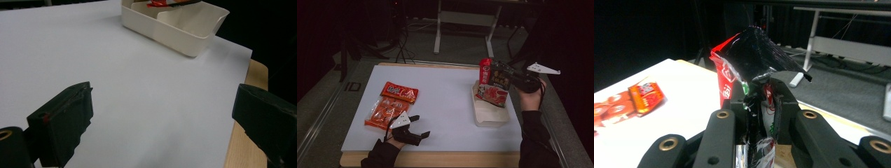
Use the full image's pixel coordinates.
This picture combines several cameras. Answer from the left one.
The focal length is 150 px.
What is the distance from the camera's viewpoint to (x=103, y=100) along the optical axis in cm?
20.0

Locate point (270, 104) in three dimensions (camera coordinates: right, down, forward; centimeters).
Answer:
(5.4, 0.9, 6.7)

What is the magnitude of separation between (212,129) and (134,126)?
103 millimetres

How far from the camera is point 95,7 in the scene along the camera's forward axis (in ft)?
1.528

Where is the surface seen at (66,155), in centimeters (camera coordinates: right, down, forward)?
(-3.5, 3.1, 6.5)

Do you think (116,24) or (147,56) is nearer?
(147,56)

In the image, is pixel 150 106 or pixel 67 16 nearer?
pixel 150 106

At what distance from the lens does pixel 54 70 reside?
0.222 meters

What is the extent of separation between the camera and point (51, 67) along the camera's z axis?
22.7cm

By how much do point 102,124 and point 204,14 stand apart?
36.5 cm

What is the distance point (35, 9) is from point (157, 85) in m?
0.366

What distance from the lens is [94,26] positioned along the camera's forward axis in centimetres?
36.1

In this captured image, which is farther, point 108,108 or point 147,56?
point 147,56

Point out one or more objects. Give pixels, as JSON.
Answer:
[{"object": "cream bin", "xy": [182, 29]}]

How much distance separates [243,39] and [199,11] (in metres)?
0.195

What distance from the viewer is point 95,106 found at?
19.0cm

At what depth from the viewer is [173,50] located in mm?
347

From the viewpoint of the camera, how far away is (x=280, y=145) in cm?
6.2
